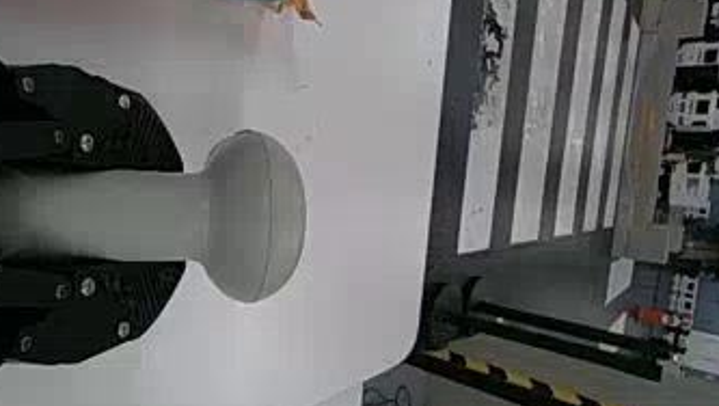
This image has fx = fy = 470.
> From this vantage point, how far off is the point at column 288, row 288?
About 0.357 meters.
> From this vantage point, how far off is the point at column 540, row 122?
About 3.112 meters.
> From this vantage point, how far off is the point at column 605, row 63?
About 4.331 meters.
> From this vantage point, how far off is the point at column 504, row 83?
About 2.570 meters.
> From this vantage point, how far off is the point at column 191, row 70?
About 0.272 meters.
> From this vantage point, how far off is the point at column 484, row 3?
About 2.268 meters.
